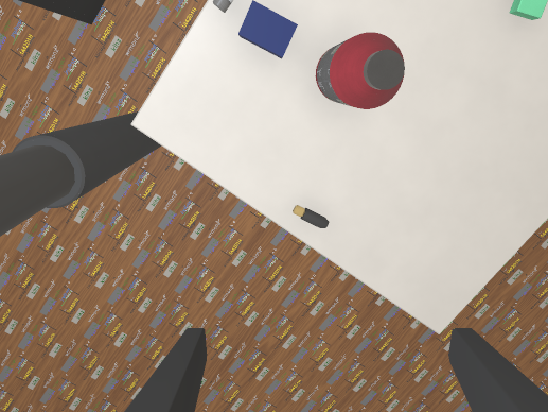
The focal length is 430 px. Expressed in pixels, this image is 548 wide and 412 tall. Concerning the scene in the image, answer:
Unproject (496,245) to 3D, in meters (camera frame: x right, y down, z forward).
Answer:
(0.309, 0.055, 0.590)

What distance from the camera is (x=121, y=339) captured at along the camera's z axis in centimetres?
139.1

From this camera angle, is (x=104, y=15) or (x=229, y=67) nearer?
(x=229, y=67)

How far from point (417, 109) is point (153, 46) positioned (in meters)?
0.846

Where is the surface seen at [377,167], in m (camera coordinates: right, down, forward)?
(0.134, -0.050, 0.556)

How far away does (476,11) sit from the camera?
1.667 ft

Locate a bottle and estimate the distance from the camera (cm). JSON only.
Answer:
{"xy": [356, 71], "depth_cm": 36.8}

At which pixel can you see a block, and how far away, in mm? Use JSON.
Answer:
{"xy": [267, 30], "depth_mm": 479}

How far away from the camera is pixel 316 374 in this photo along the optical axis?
1.447 m

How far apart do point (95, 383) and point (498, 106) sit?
1.444m

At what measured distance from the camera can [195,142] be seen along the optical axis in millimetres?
542

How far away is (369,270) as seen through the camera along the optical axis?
0.595 metres

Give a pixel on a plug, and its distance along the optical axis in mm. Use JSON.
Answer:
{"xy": [311, 217], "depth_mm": 555}

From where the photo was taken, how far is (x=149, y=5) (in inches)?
44.42

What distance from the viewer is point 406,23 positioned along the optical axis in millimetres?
510

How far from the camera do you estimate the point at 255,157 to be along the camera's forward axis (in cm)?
54.9

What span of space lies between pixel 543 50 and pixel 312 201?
0.333m

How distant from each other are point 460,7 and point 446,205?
23.9cm
